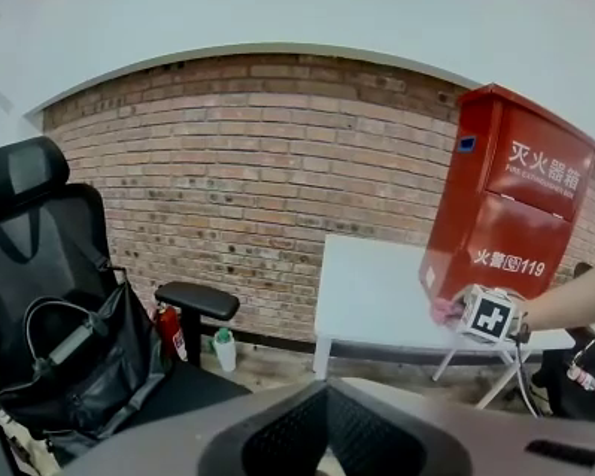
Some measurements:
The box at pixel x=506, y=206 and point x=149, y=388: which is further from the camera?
Point x=149, y=388
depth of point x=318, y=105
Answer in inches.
33in
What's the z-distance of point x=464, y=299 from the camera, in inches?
16in
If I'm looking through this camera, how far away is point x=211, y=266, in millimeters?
1159mm
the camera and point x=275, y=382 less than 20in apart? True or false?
False
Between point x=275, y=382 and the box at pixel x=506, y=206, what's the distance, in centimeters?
126cm
